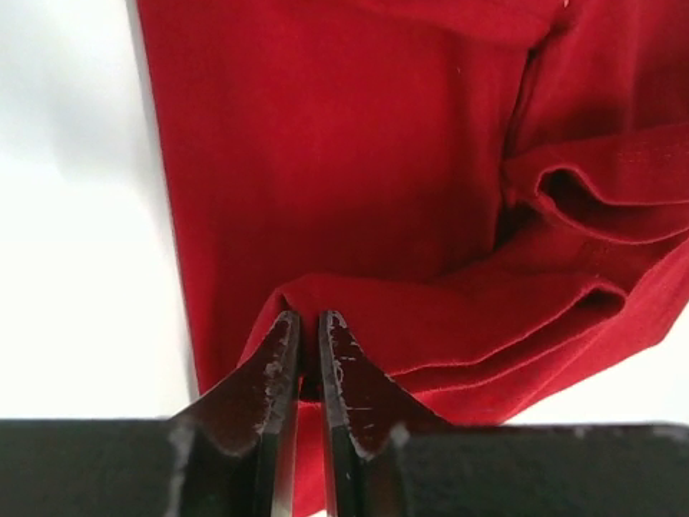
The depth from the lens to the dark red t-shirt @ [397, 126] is 18 cm.
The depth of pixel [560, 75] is 20 cm.
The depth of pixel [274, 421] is 8 cm.
